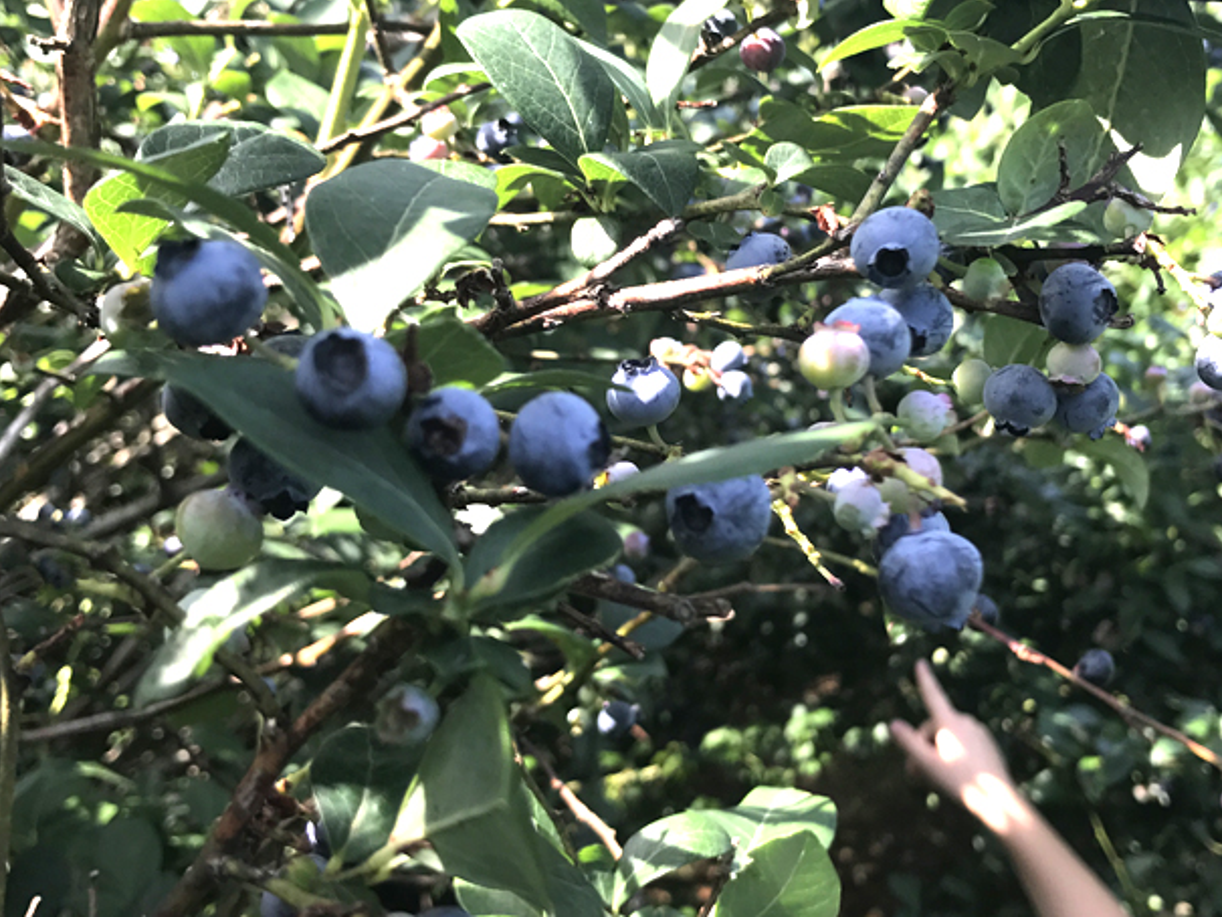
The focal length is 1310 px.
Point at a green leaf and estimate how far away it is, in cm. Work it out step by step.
Location: (312, 443)
Endpoints: (134, 354), (453, 544)
Size in pixels = √((453 − 134)² + (544 − 354)²) = 371 px
True size ≈ 4.7 cm
Distance from the camera = focal length × true size ÷ size in pixels = 1310 × 4.7 ÷ 371 = 16.6 cm
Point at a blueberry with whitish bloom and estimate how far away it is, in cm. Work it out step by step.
Location: (720, 518)
Endpoints: (671, 528), (772, 510)
Size in pixels = √((772 − 671)² + (528 − 510)²) = 103 px
True size ≈ 1.5 cm
Distance from the camera = focal length × true size ÷ size in pixels = 1310 × 1.5 ÷ 103 = 19.1 cm
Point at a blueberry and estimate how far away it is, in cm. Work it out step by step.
Location: (207, 291)
Endpoints: (150, 285), (265, 295)
Size in pixels = √((265 − 150)² + (295 − 285)²) = 115 px
True size ≈ 1.6 cm
Distance from the camera = focal length × true size ÷ size in pixels = 1310 × 1.6 ÷ 115 = 18.2 cm
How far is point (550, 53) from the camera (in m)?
0.241
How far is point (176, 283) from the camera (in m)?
0.178
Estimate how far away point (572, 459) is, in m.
0.177
